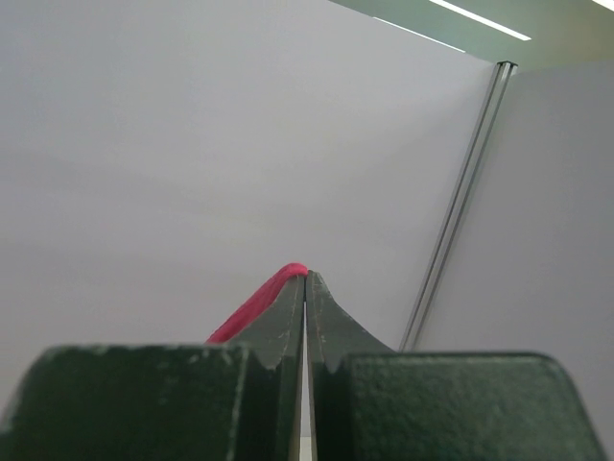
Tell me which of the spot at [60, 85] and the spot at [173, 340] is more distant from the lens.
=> The spot at [173, 340].
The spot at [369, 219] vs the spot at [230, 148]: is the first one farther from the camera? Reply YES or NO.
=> YES.
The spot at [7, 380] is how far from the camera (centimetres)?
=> ~68.8 centimetres.
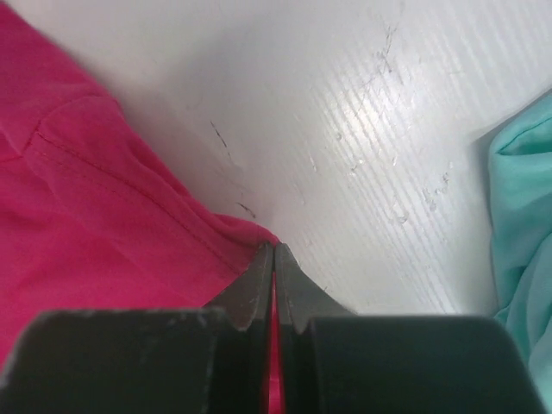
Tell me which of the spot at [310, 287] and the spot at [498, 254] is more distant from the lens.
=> The spot at [498, 254].
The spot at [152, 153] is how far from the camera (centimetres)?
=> ~16.5 centimetres.
